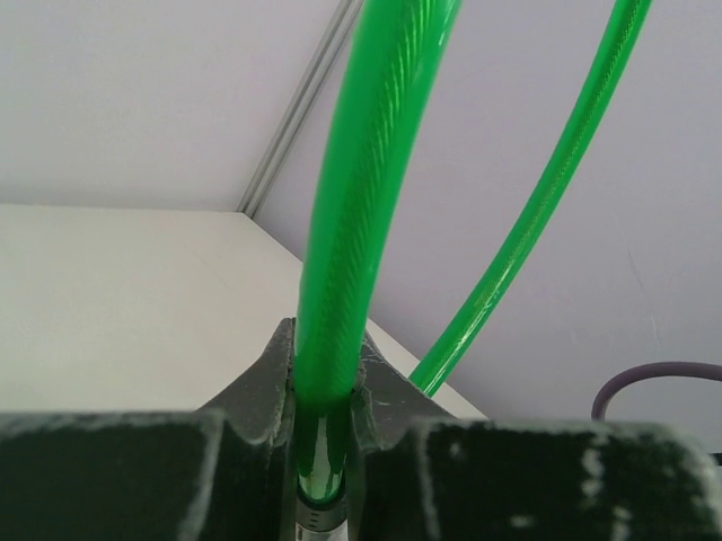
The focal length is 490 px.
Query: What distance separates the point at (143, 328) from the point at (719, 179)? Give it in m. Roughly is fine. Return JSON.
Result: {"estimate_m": 0.72}
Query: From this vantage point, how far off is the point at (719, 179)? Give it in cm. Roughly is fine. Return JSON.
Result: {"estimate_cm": 64}
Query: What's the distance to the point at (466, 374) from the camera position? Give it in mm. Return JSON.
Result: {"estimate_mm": 805}
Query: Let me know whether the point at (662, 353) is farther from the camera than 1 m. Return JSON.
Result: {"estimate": false}
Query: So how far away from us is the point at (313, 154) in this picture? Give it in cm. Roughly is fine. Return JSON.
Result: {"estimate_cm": 89}
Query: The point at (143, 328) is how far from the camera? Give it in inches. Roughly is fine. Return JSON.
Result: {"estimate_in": 19}
